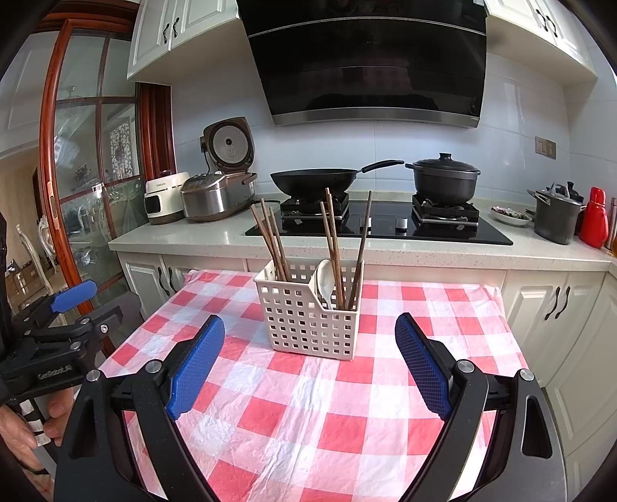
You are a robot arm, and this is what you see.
[request] is the point at (146, 322) behind the white spoon @ (326, 282) depth-wise
[1] Yes [2] No
[reply] [1]
[request] Can you tell how far the point at (143, 296) is from the camera?
[1] 0.936 m [2] 1.948 m
[reply] [1]
[request] How far away does the point at (384, 204) sit from the point where this was shot?
[1] 0.948 m [2] 1.664 m
[reply] [1]
[request] Camera-to-point at (177, 289) range?
[1] 0.495 m [2] 0.301 m [3] 1.342 m [4] 0.815 m
[reply] [4]
